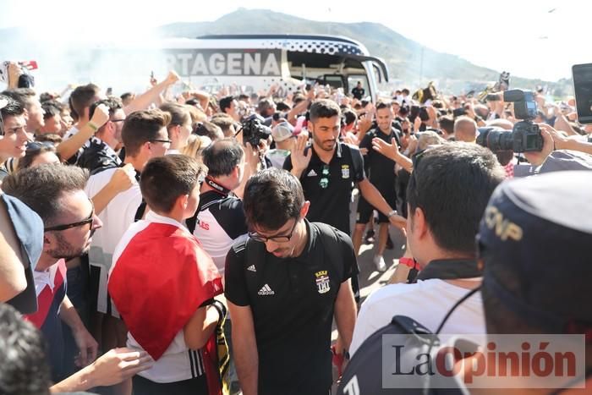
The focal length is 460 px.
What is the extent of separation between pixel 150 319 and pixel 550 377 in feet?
5.29

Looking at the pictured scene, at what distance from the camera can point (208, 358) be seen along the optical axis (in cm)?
215

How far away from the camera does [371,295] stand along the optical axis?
4.17 feet

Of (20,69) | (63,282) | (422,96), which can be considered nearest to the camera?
(63,282)

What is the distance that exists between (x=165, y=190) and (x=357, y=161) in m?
2.29

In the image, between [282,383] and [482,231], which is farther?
[282,383]

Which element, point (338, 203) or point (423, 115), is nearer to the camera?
point (338, 203)

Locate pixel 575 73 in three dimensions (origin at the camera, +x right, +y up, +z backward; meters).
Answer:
(1.76, 0.78, -2.91)

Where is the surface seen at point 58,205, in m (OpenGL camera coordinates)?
(-1.06, -0.04, -2.07)

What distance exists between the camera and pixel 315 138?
4.09m

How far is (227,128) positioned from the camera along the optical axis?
5.34 metres

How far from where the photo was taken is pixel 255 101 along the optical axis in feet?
53.9

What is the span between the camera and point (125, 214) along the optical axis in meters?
2.93

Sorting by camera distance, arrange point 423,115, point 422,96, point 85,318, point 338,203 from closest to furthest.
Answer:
1. point 85,318
2. point 338,203
3. point 423,115
4. point 422,96

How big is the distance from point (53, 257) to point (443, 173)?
1.72 m

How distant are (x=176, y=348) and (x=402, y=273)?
1.06 m

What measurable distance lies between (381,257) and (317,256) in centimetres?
399

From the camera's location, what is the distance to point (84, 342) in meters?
2.48

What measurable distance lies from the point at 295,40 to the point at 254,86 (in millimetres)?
2839

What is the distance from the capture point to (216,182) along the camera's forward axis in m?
2.83

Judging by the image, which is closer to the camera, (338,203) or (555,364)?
(555,364)

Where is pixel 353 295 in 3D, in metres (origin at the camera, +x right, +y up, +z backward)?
(0.30, -0.51, -2.42)

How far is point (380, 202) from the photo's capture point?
13.2 feet
